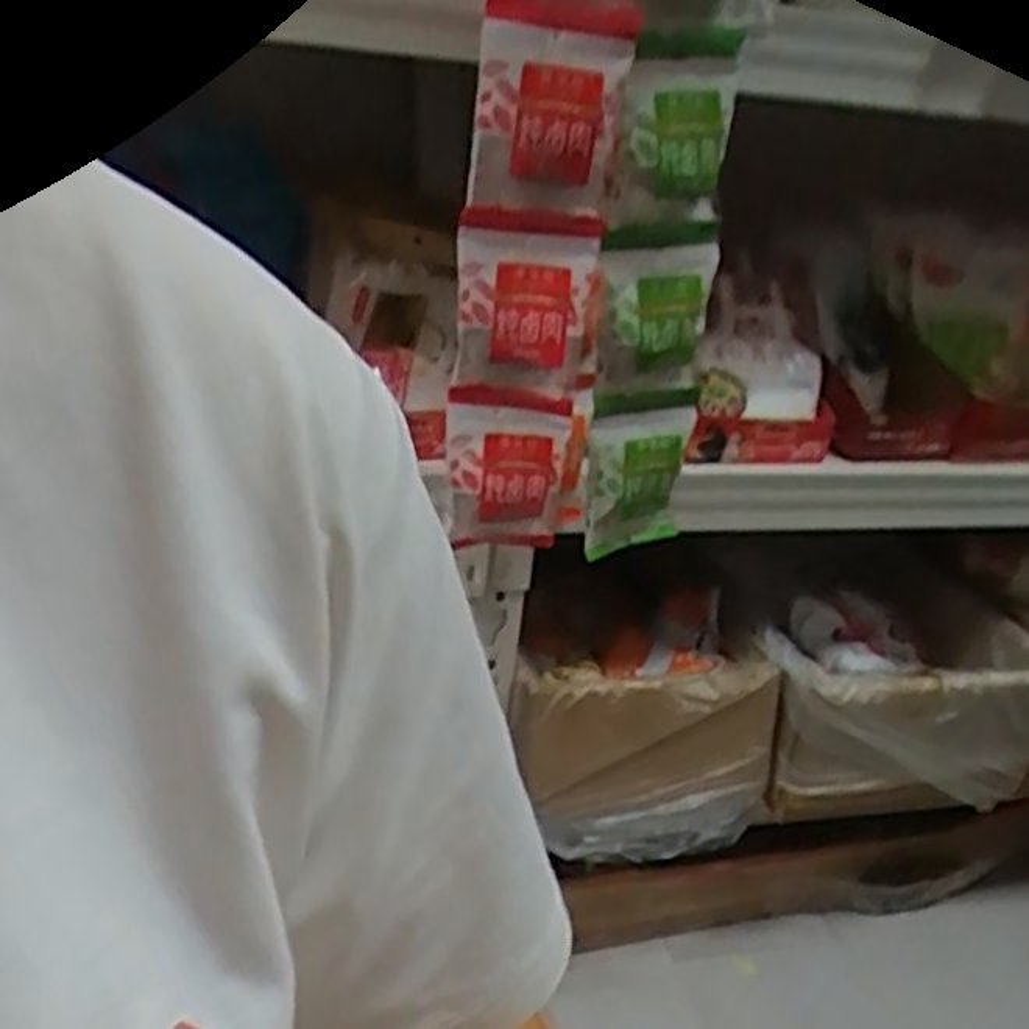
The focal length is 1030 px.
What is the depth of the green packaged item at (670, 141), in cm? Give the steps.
Edge pixels: (689, 58), (660, 242)
Real span ~ 12.0 cm
Span in the image = sqrt((689 - 660)**2 + (242 - 58)**2) = 186 px
Distance = focal length * real span / span in the image = 1030 * 12.0 / 186 = 66.5 cm
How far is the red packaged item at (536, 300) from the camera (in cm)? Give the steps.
Edge pixels: (528, 209), (528, 389)
Real span ~ 12.0 cm
Span in the image = 389 - 209 = 180 px
Distance = focal length * real span / span in the image = 1030 * 12.0 / 180 = 68.7 cm
